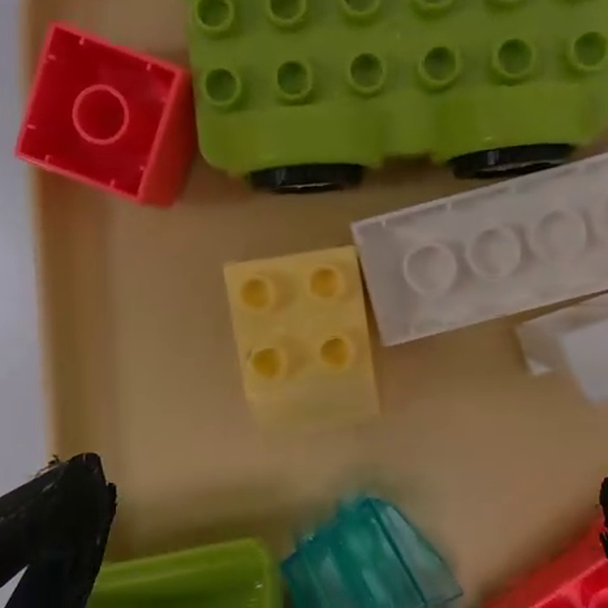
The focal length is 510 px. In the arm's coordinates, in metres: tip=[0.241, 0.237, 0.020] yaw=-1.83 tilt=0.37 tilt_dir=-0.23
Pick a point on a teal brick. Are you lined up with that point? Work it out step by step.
Teal brick: at (374, 556)
Where the gripper would land: (354, 425)
Gap right in the picture ≈ 0.005 m
Gap up in the picture ≈ -0.040 m
Picture right, in the arm's axes = (cos(yaw), sin(yaw)) = (cos(-1.83), sin(-1.83)) = (-0.256, -0.967)
Picture up, in the arm's axes = (-sin(yaw), cos(yaw)) = (0.967, -0.256)
Move = gap right × picture right + gap up × picture up = 0.005 × (-0.256, -0.967) + (-0.040) × (0.967, -0.256) = (-0.040, 0.005) m
New position = tip + move = (0.241, 0.237) + (-0.040, 0.005) = (0.201, 0.242) m
Length of the move = √((-0.040)² + 0.005²) = 0.040 m
Lined up (within 0.02 m)? 0.040 ≥ 0.02, so no
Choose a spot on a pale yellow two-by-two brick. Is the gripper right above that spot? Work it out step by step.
Pale yellow two-by-two brick: at (304, 333)
Where the gripper would land: (354, 425)
Gap right in the picture ≈ -0.011 m
Gap up in the picture ≈ 0.024 m
Picture right, in the arm's axes = (cos(yaw), sin(yaw)) = (cos(-1.83), sin(-1.83)) = (-0.256, -0.967)
Picture up, in the arm's axes = (-sin(yaw), cos(yaw)) = (0.967, -0.256)
Move = gap right × picture right + gap up × picture up = -0.011 × (-0.256, -0.967) + 0.024 × (0.967, -0.256) = (0.026, 0.004) m
New position = tip + move = (0.241, 0.237) + (0.026, 0.004) = (0.267, 0.241) m
Length of the move = √(0.026² + 0.004²) = 0.026 m
Lined up (within 0.02 m)? 0.026 ≥ 0.02, so no
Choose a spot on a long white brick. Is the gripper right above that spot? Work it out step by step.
Long white brick: at (547, 229)
Where the gripper would land: (354, 425)
Gap right in the picture ≈ 0.048 m
Gap up in the picture ≈ 0.049 m
Picture right, in the arm's axes = (cos(yaw), sin(yaw)) = (cos(-1.83), sin(-1.83)) = (-0.256, -0.967)
Picture up, in the arm's axes = (-sin(yaw), cos(yaw)) = (0.967, -0.256)
Move = gap right × picture right + gap up × picture up = 0.048 × (-0.256, -0.967) + 0.049 × (0.967, -0.256) = (0.035, -0.059) m
New position = tip + move = (0.241, 0.237) + (0.035, -0.059) = (0.276, 0.178) m
Length of the move = √(0.035² + (-0.059)²) = 0.069 m
Lined up (within 0.02 m)? 0.069 ≥ 0.02, so no
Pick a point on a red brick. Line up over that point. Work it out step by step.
Red brick: at (106, 115)
Where the gripper would land: (354, 425)
Gap right in the picture ≈ -0.061 m
Gap up in the picture ≈ 0.077 m
Picture right, in the arm's axes = (cos(yaw), sin(yaw)) = (cos(-1.83), sin(-1.83)) = (-0.256, -0.967)
Picture up, in the arm's axes = (-sin(yaw), cos(yaw)) = (0.967, -0.256)
Move = gap right × picture right + gap up × picture up = -0.061 × (-0.256, -0.967) + 0.077 × (0.967, -0.256) = (0.090, 0.039) m
New position = tip + move = (0.241, 0.237) + (0.090, 0.039) = (0.331, 0.276) m
Length of the move = √(0.090² + 0.039²) = 0.098 m
Lined up before moving (within 0.02 m)? 0.098 ≥ 0.02, so no
